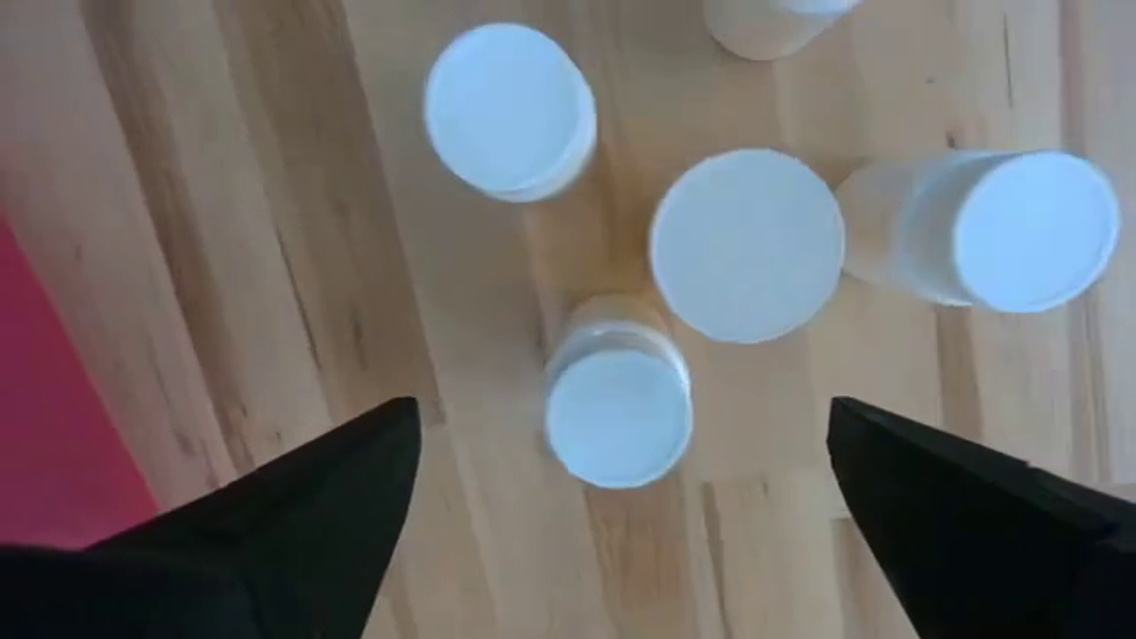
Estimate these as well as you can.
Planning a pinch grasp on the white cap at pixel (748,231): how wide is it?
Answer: 1.7 inches
